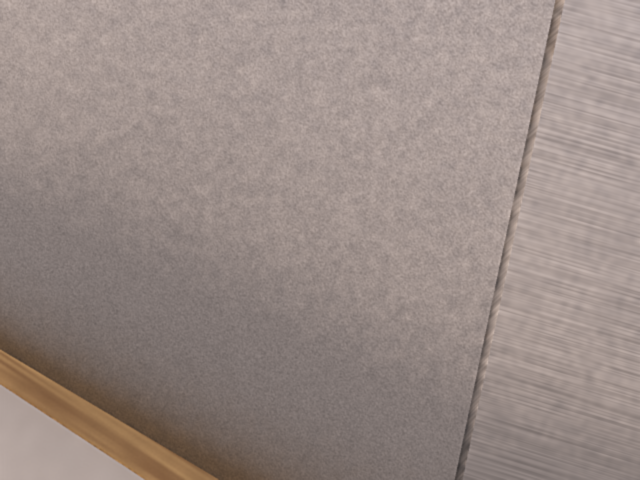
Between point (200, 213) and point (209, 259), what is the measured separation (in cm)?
1.7

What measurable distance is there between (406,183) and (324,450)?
11.7cm

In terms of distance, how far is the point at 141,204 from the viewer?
2.302 feet

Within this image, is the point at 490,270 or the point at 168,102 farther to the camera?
the point at 168,102

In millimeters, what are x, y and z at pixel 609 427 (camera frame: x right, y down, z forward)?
(84, 54, 635)

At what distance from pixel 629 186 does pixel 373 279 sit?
0.102m

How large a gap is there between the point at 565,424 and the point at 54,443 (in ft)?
0.654

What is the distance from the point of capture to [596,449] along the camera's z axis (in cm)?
64.1

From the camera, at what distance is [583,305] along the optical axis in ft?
2.008

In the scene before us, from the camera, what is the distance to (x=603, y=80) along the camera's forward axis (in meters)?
0.567

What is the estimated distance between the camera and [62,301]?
29.54 inches

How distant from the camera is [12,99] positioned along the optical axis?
28.11 inches

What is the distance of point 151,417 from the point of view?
0.753m

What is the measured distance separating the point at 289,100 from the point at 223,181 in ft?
0.149

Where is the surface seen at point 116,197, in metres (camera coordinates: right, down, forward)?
(-0.066, -0.014, 0.707)

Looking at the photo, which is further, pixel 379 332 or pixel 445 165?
pixel 379 332

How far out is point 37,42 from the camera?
693 millimetres

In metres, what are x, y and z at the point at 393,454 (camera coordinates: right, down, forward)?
(0.023, 0.067, 0.689)

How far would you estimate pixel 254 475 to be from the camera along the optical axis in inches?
28.93

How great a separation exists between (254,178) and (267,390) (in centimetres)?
8.1
